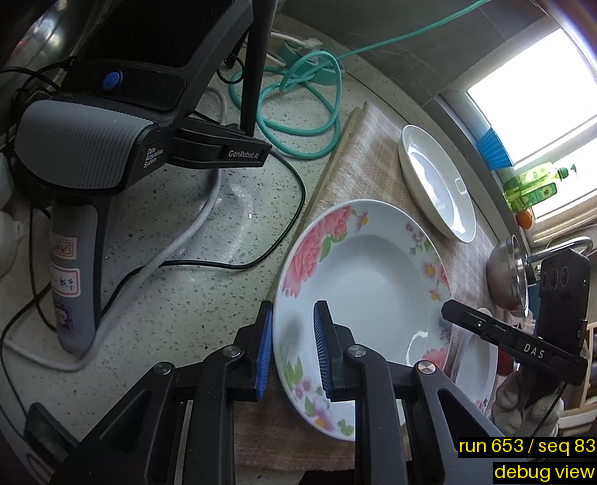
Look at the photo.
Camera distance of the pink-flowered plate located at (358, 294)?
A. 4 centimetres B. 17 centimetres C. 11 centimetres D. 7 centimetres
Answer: B
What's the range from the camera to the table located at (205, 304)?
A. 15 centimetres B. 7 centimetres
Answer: A
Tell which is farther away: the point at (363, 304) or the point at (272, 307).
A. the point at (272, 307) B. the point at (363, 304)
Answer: B
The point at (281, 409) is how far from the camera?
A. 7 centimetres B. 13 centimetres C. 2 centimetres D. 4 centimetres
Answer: B
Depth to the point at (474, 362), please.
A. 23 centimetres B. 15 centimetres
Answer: A
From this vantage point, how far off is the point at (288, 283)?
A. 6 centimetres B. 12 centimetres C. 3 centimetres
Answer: B
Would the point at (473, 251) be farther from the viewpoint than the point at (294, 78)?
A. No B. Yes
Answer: B
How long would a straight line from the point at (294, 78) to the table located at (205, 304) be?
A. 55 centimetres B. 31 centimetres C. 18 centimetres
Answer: B
